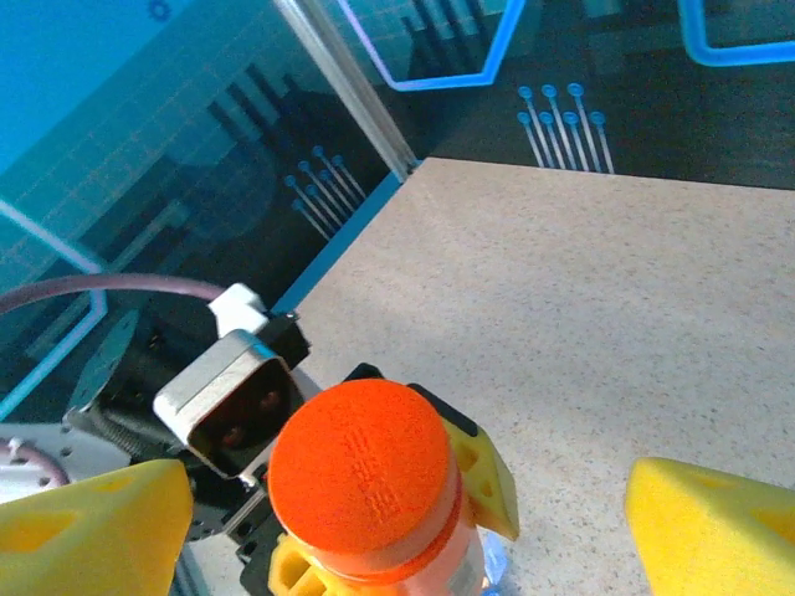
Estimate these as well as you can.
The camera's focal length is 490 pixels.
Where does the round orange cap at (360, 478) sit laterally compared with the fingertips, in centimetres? 1cm left.
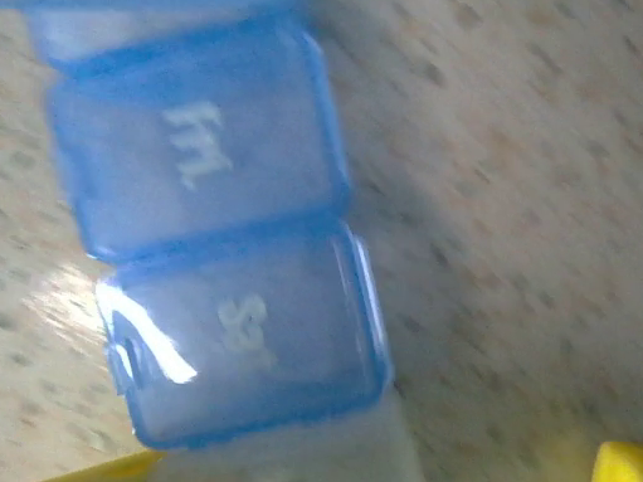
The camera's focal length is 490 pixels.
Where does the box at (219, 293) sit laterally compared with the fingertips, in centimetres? 3cm left.
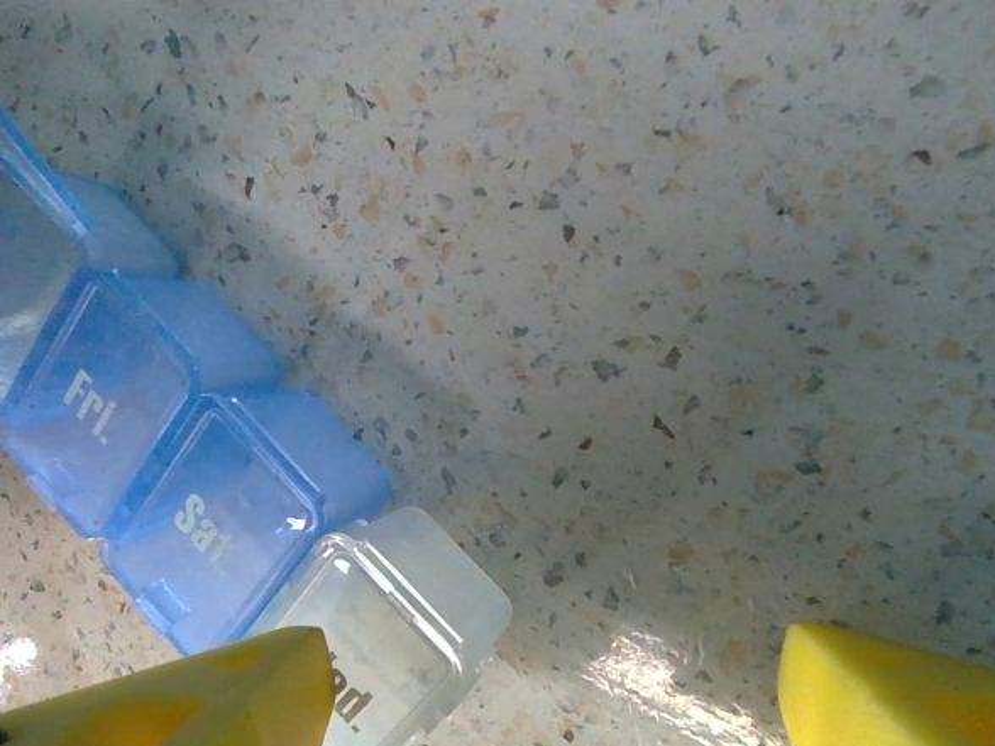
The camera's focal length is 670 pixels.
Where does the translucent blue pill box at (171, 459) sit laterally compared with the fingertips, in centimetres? 6cm left.
